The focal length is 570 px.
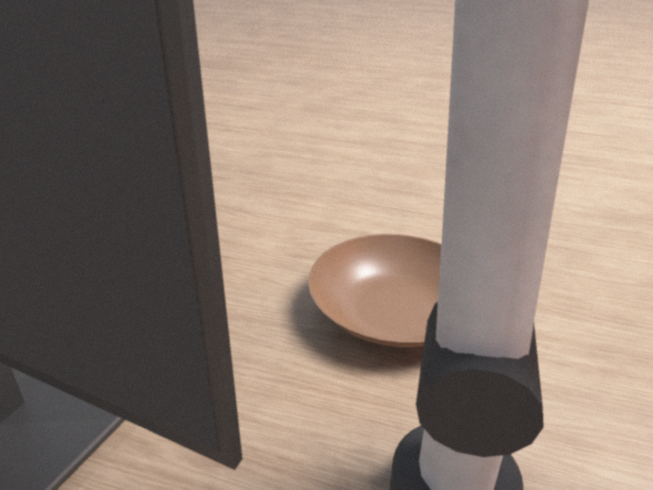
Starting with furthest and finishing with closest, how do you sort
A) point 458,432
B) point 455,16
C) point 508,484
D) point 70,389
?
point 508,484 > point 70,389 > point 458,432 > point 455,16

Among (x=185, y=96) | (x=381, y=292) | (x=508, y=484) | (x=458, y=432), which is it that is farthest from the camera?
(x=381, y=292)

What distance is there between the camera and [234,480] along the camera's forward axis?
17.01 inches

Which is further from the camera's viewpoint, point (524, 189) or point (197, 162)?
point (524, 189)

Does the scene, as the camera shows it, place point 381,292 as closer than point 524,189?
No

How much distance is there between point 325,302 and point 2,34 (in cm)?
40.2

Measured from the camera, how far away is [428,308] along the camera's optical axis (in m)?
0.601

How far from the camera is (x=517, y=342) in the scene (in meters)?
0.307

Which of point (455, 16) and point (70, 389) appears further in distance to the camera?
point (70, 389)

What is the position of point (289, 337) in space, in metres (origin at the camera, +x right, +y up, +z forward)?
(-0.037, -0.092, 0.567)

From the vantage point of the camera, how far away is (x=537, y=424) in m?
0.312

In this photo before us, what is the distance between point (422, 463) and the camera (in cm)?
39.5

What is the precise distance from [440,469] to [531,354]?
0.341ft

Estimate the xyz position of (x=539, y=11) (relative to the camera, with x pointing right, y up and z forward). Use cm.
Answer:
(8.1, 8.9, 21.6)

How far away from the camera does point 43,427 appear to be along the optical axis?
1.507ft

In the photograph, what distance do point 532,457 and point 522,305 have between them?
219 millimetres

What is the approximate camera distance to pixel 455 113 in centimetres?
25.8

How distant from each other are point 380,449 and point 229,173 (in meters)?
0.537

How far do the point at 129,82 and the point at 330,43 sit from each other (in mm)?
1450

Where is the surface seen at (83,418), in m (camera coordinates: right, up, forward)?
(-0.199, -0.142, 0.467)

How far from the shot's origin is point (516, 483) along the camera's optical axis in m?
0.394

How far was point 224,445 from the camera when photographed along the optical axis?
30.4 centimetres

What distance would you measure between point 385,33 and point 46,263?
1551mm
